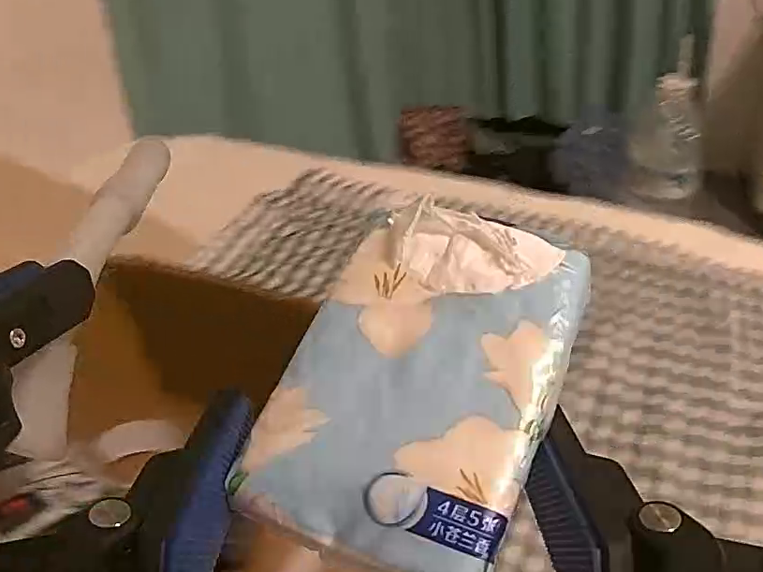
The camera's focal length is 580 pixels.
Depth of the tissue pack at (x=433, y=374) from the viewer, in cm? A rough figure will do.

In camera coordinates, the tissue pack at (x=433, y=374) has a depth of 10 centimeters.

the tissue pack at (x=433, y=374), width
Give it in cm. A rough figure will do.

The span of the tissue pack at (x=433, y=374) from edge to edge is 5 centimeters.

